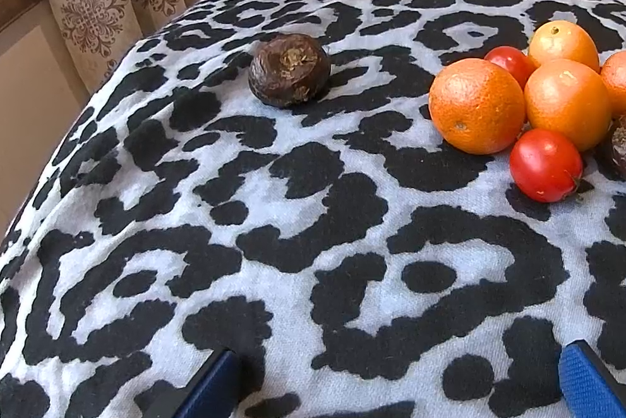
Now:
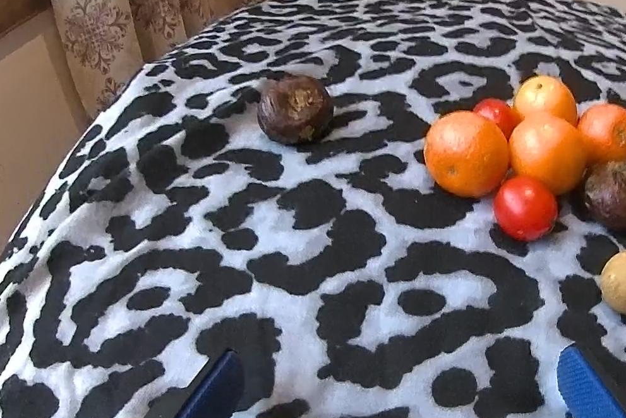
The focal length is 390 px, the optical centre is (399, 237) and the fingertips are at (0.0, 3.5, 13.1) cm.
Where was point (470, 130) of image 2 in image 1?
[480, 78]
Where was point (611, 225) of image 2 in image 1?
out of view
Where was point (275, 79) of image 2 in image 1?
[267, 40]
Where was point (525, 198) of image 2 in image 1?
[545, 154]
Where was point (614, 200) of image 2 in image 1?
out of view
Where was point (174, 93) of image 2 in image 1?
[165, 66]
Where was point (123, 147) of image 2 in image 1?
[113, 126]
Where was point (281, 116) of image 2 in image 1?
[272, 77]
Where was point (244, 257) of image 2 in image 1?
[234, 232]
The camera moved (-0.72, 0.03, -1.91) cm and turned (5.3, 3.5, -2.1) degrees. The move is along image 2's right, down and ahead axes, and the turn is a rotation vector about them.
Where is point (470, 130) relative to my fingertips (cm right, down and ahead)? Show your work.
Match in image 1: (480, 78)
Lens distortion: too large to triangulate
Estimated depth ≈ 16.2 cm
Right of the camera ≈ 3.1 cm
Down from the camera ≈ -4.6 cm
From the fingertips = (right, down, depth) − fingertips = (3.1, -4.6, 16.2) − (0.0, 3.5, 13.1) = (3.1, -8.1, 3.1) cm
Between the fingers? no
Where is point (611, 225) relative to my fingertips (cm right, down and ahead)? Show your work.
Match in image 1: out of view, so can't triangulate
Estimated depth ≈ 16.5 cm
Right of the camera ≈ 10.1 cm
Down from the camera ≈ -0.6 cm
From the fingertips = (right, down, depth) − fingertips = (10.1, -0.6, 16.5) − (0.0, 3.5, 13.1) = (10.1, -4.1, 3.4) cm
Between the fingers? no
